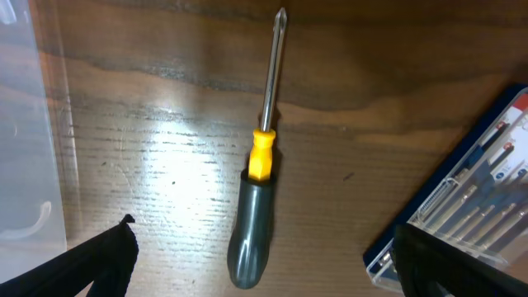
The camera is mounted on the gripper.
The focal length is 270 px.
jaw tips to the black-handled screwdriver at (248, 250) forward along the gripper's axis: 3.6cm
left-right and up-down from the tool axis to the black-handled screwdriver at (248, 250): left 0.7cm; down 3.9cm
